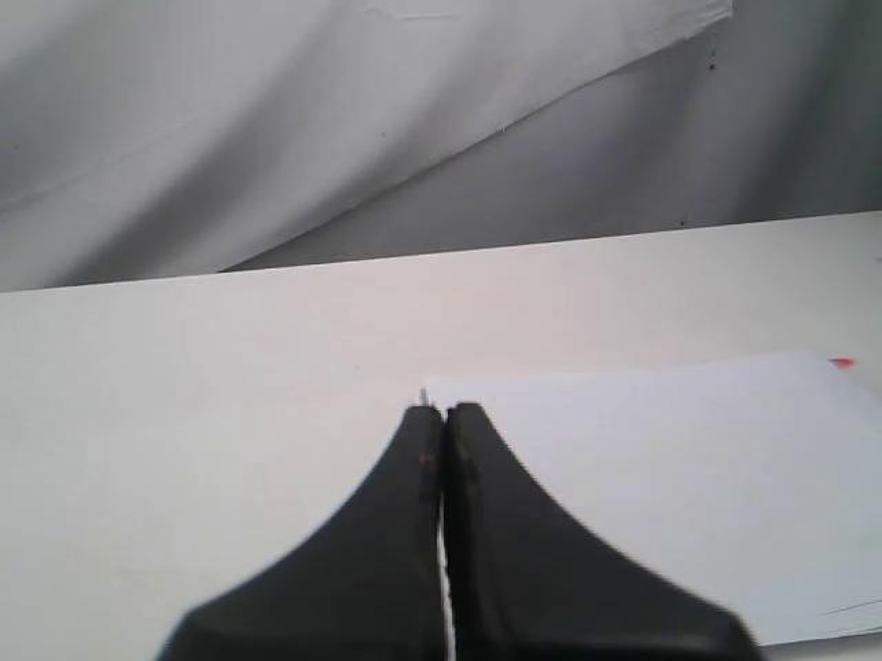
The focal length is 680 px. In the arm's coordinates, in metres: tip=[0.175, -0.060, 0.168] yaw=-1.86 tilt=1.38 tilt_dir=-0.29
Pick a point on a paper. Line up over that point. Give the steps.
Paper: at (675, 484)
Where the gripper would land: below the image
Error right in the image ≈ 0.147 m
Error up in the image ≈ 0.208 m
Image right, in the arm's axes = (cos(yaw), sin(yaw)) = (cos(-1.86), sin(-1.86)) = (-0.285, -0.958)
Image up, in the arm's axes = (-sin(yaw), cos(yaw)) = (0.958, -0.285)
Move = error right × image right + error up × image up = 0.147 × (-0.285, -0.958) + 0.208 × (0.958, -0.285) = (0.157, -0.200) m
New position = tip + move = (0.175, -0.060) + (0.157, -0.200) = (0.332, -0.260) m
Length of the move = √(0.157² + (-0.200)²) = 0.254 m
Lined up already (within 0.02 m)? 0.254 ≥ 0.02, so no
